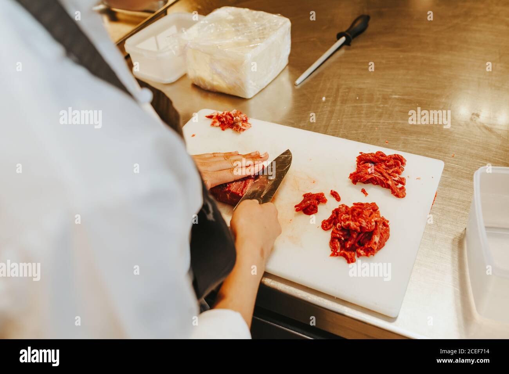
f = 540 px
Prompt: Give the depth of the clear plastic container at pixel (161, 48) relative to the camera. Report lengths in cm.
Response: 126.5 cm

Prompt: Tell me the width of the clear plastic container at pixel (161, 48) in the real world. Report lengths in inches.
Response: 5.4 in

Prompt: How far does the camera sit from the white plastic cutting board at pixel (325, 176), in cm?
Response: 95.3 cm

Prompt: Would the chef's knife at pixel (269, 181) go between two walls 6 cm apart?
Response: yes

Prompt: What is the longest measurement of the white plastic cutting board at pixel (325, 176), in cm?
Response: 43.8 cm

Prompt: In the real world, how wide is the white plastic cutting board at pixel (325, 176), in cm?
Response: 26.6 cm

